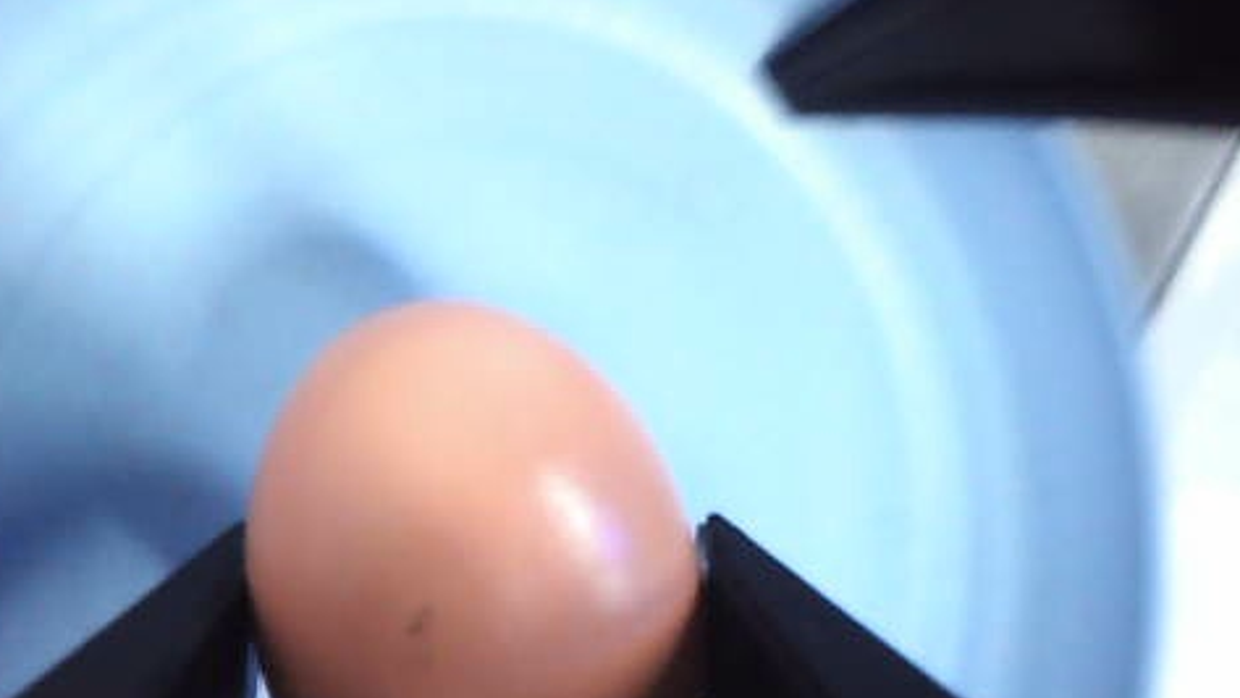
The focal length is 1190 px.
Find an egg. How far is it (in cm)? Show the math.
Location: (473, 552)
Edge pixels: (253, 602), (699, 591)
Apparent size = sqrt((699 - 253)**2 + (602 - 591)**2) = 446 px
Physical size ~ 4.2 cm
Depth = focal length * physical size / apparent size = 1190 * 4.2 / 446 = 11.2 cm
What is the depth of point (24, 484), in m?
0.176
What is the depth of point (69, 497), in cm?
18.0
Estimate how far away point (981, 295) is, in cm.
19.6
